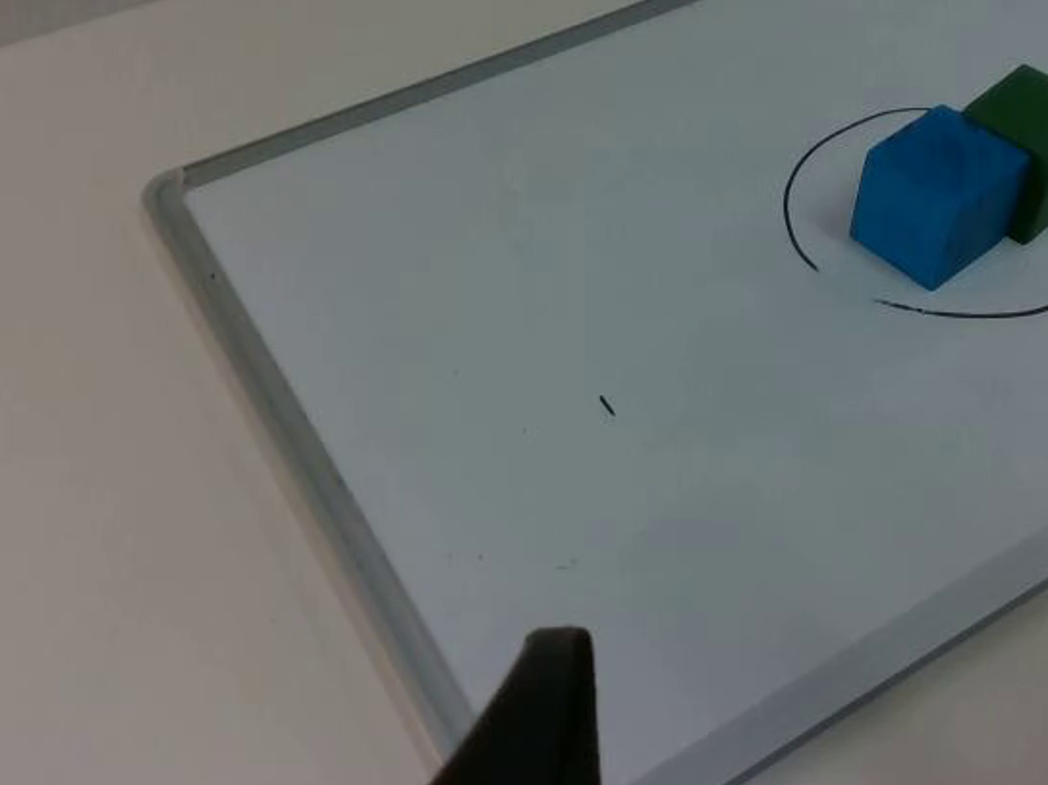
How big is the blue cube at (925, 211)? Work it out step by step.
Actual span ~ 6.8 cm
Edges: (894, 265), (976, 125)
Span in the image = sqrt((976 - 894)**2 + (265 - 125)**2) = 162 px
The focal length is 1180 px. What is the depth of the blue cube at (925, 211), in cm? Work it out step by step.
Distance from the camera = focal length * actual span / span in the image = 1180 * 6.8 / 162 = 49.5 cm
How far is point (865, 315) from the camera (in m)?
0.514
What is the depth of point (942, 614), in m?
0.422
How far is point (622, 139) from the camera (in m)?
0.591
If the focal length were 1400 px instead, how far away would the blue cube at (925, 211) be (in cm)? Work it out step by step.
Distance from the camera = focal length * actual span / span in the image = 1400 * 6.8 / 162 = 58.8 cm
